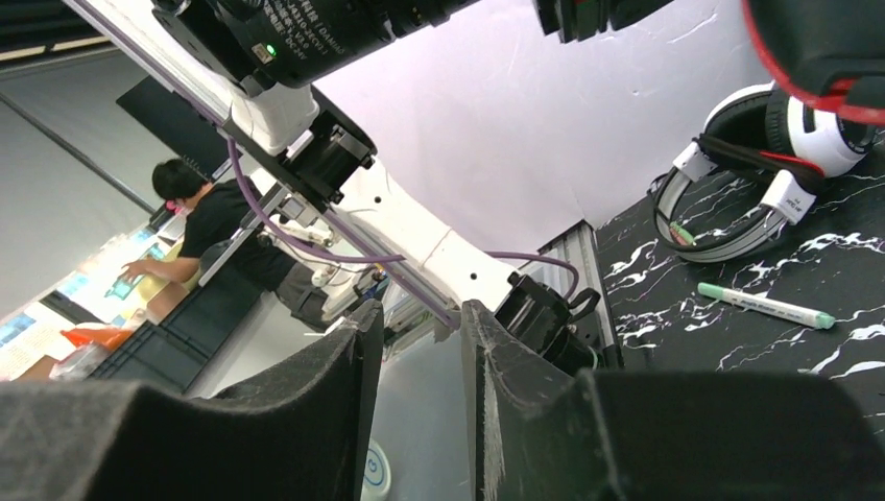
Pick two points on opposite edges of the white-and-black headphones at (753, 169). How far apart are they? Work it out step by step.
Actual size ≈ 14.2 cm
Edges: (706, 121), (800, 217)
Apparent size = √((800 − 706)² + (217 − 121)²) = 134 px
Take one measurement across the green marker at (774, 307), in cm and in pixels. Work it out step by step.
Actual size ≈ 11.8 cm
Edges: (698, 285), (833, 324)
Apparent size = √((833 − 698)² + (324 − 285)²) = 141 px
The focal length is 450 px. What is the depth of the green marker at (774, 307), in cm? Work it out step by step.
Depth = focal length × actual size / apparent size = 450 × 11.8 / 141 = 37.7 cm
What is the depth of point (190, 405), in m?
0.040
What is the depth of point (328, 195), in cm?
43.9
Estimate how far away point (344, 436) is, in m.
0.099
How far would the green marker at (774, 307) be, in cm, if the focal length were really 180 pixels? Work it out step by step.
Depth = focal length × actual size / apparent size = 180 × 11.8 / 141 = 15.1 cm
